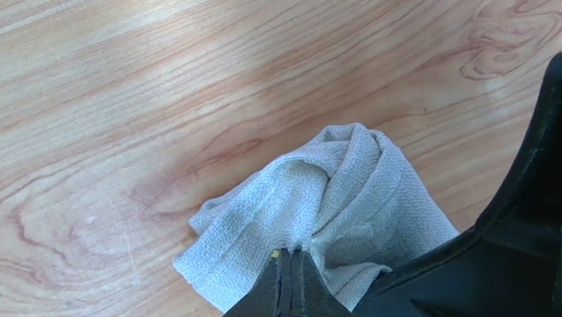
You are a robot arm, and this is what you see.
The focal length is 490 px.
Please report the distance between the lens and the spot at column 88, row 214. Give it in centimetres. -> It's roughly 17.0 centimetres from the lens.
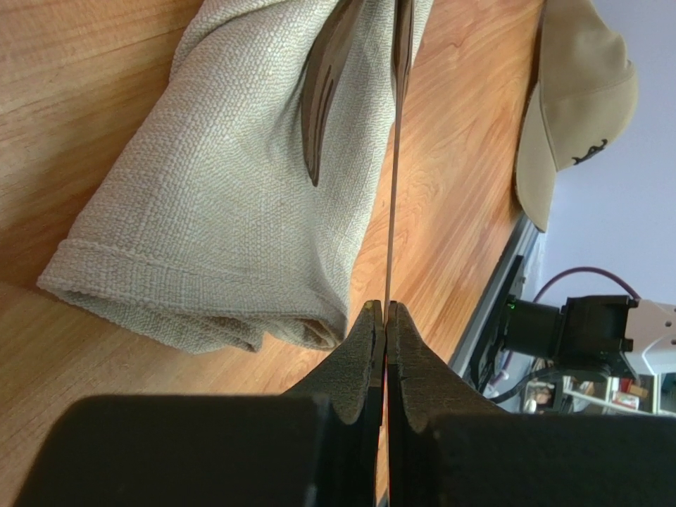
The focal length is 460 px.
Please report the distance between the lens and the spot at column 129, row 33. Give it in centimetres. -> It's roughly 10.9 centimetres from the lens.
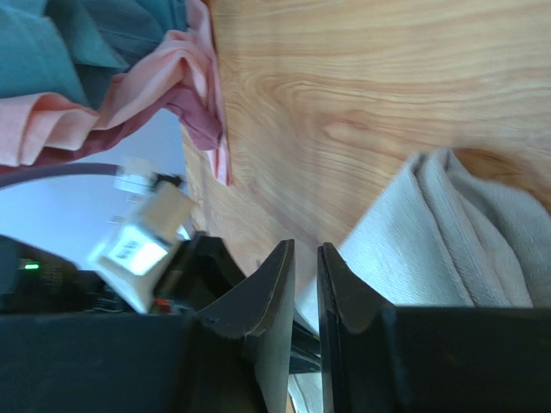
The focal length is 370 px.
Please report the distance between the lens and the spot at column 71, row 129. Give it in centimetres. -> It's roughly 38.8 centimetres from the lens.
